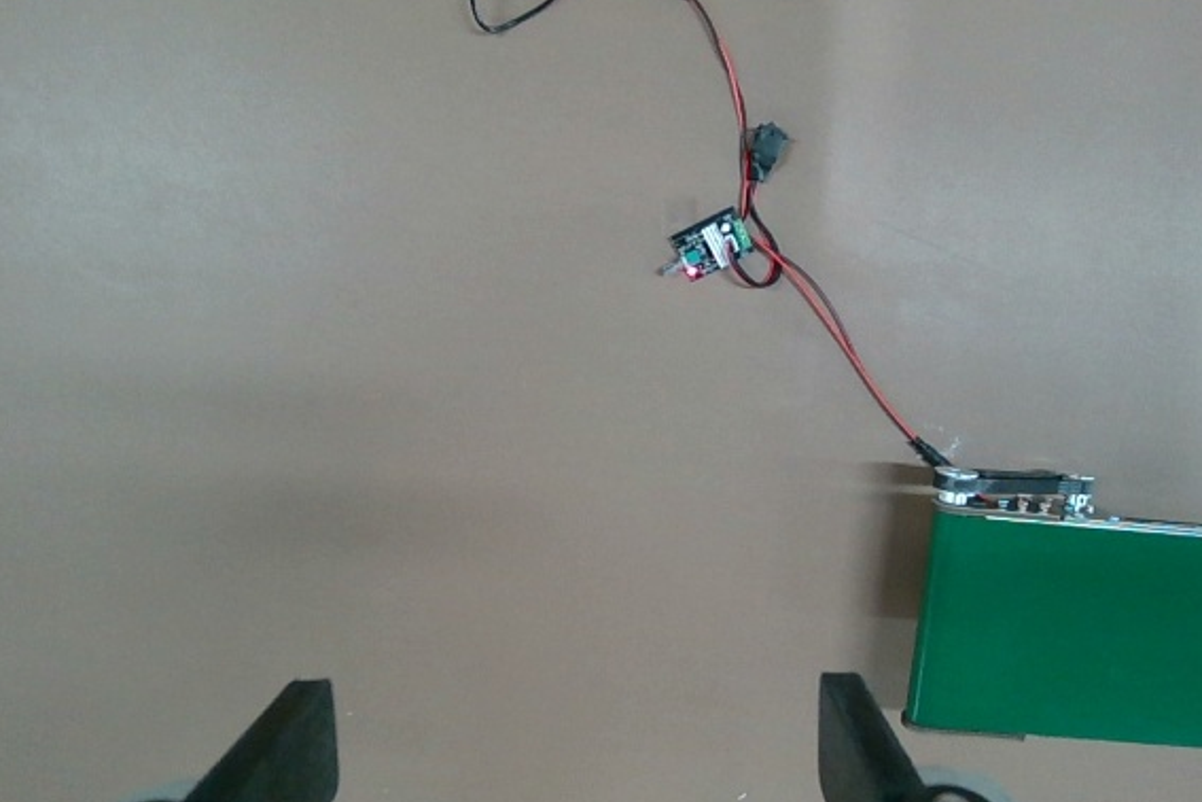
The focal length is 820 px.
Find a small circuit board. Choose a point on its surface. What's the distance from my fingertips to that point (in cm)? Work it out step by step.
Where the fingertips would meet: pixel (582, 695), depth ≈ 16.4 cm
Small circuit board: pixel (715, 242), depth ≈ 57.1 cm
Forward = object depth − fingertip depth = 57.1 − 16.4 = 40.7 cm
Right of the fingertips ≈ 6.7 cm
Down from the fingertips ≈ -16.1 cm
Straight-line distance = √(forward² + right² + down²) = √(40.7² + 6.7² + (-16.1)²) = 44.3 cm
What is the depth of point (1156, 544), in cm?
54.4
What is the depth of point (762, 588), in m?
0.611
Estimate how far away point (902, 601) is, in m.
0.616
